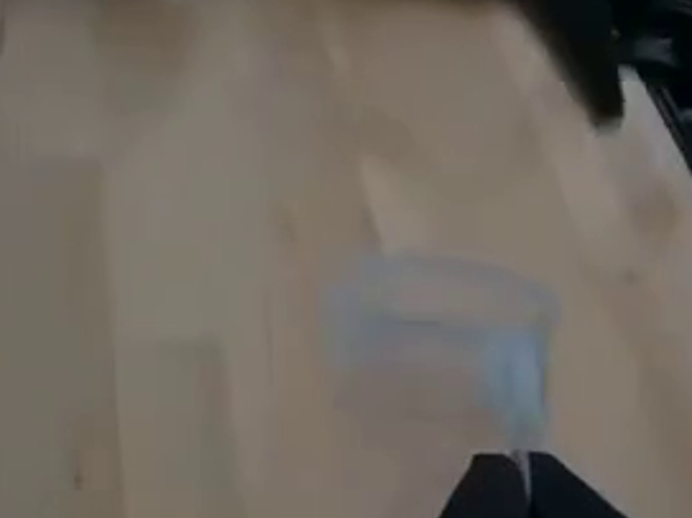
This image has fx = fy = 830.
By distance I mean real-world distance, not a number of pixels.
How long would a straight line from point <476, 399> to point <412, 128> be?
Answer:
The 3D distance between point <476, 399> and point <412, 128> comes to 17.9 cm.
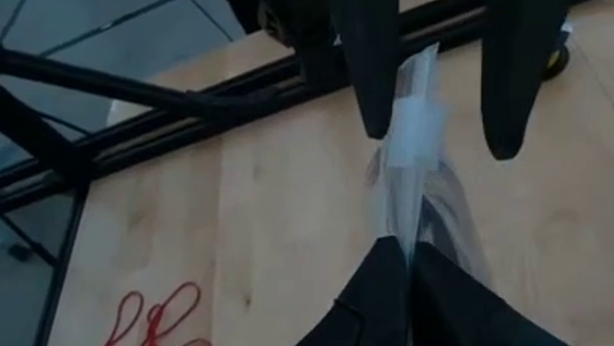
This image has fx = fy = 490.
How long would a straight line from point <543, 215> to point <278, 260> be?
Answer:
The 3D distance between point <543, 215> and point <278, 260> comes to 24.9 cm.
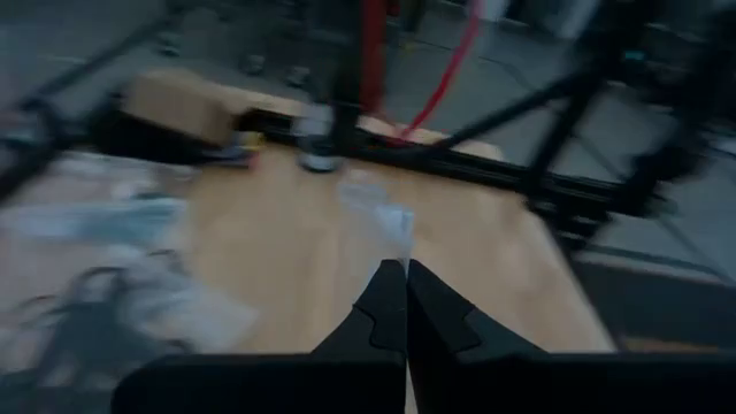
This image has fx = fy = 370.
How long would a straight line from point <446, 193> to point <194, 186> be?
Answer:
The 3D distance between point <446, 193> and point <194, 186> comes to 39.2 cm.
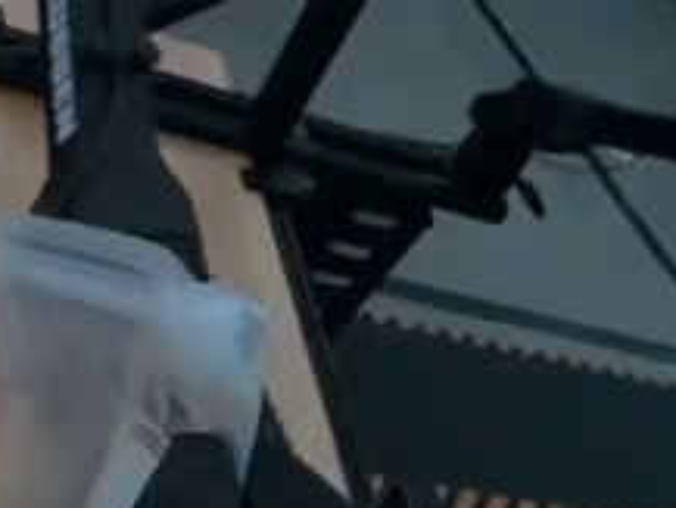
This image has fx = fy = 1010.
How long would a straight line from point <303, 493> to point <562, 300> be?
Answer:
The 3D distance between point <303, 493> and point <562, 300> comes to 260.2 cm.
